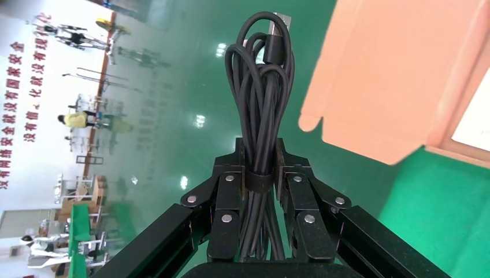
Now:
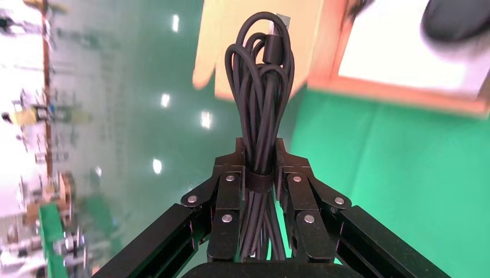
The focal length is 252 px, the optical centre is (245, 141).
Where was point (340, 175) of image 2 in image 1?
[444, 233]
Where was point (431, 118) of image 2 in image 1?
out of view
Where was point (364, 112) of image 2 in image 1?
[478, 179]
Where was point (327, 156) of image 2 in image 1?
[430, 213]
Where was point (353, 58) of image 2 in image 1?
[470, 129]
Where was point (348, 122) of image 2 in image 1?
[458, 185]
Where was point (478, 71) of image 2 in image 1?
out of view
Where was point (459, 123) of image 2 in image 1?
out of view
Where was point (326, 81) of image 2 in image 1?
[437, 145]
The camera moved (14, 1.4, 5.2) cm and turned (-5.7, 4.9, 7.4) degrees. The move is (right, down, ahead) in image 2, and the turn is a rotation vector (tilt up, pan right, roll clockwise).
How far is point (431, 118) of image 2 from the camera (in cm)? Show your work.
Same point in image 1: out of view, so can't triangulate
Depth by eye ≈ 26.7 cm
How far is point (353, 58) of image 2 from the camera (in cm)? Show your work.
Same point in image 1: (470, 129)
Lens distortion: small
Without the rotation = (470, 129) rotated by (5.7, -4.9, -7.4) degrees = (432, 79)
Disparity in x = 432 − 353 = 79 px
Pixels from centre = 432 − 245 = 187 px
Depth = (focal length × move right − pixels from centre × move ahead) / disparity = (252 × 14 − 187 × 5.2) / 79 = (3528 − 972.4) / 79 = 2555.6 / 79 = 32.3 cm
